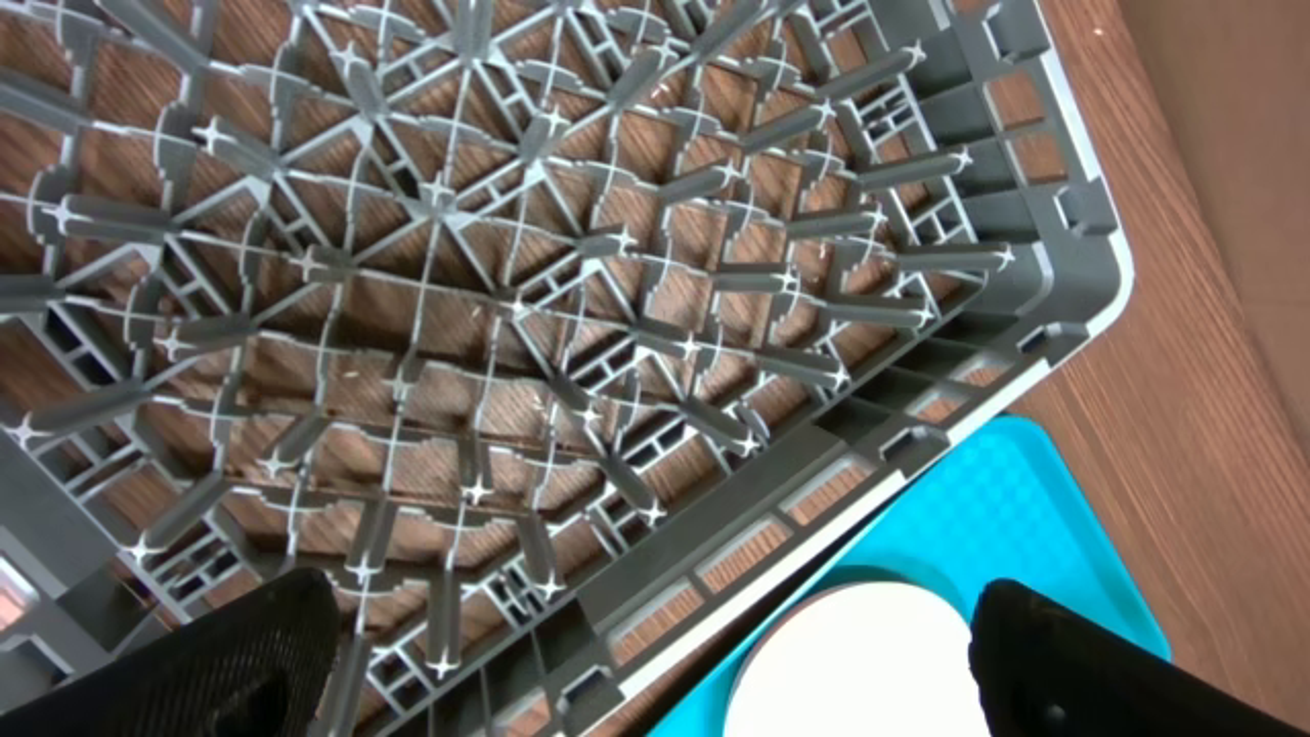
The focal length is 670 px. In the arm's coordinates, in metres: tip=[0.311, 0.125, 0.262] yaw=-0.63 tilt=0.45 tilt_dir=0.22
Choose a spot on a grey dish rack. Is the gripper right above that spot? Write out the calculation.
Grey dish rack: at (934, 123)
Where the gripper would land: (500, 376)
Offset right in the image ≈ 0.243 m
Offset up in the image ≈ 0.142 m
Image right, in the arm's axes = (cos(yaw), sin(yaw)) = (cos(-0.63), sin(-0.63)) = (0.808, -0.589)
Image up, in the arm's axes = (-sin(yaw), cos(yaw)) = (0.589, 0.808)
Move = offset right * image right + offset up * image up = 0.243 * (0.808, -0.589) + 0.142 * (0.589, 0.808) = (0.280, -0.028) m
Goal = tip + move = (0.311, 0.125) + (0.280, -0.028) = (0.591, 0.097) m
Length of the move = sqrt(0.280^2 + (-0.028)^2) = 0.281 m
Lined up (within 0.02 m)? 0.281 >= 0.02, so no
